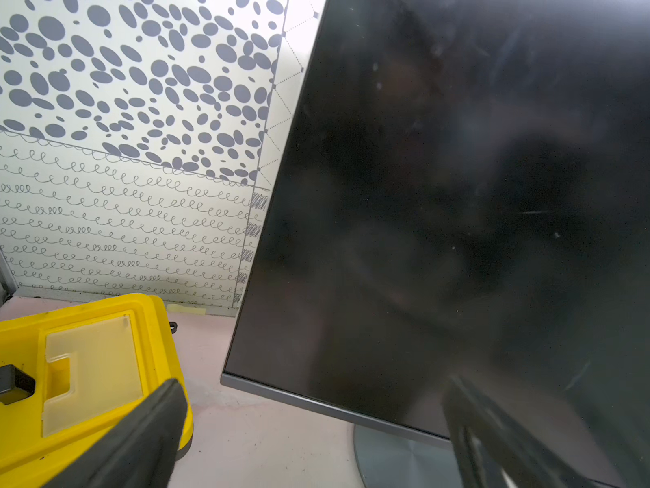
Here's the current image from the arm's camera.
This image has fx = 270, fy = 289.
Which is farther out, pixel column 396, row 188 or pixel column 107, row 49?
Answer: Pixel column 107, row 49 is deeper.
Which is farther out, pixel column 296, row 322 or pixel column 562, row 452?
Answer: Pixel column 562, row 452 is deeper.
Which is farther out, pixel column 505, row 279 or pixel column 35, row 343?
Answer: Pixel column 35, row 343 is deeper.
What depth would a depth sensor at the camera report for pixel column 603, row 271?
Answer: Maybe 19.0 cm.
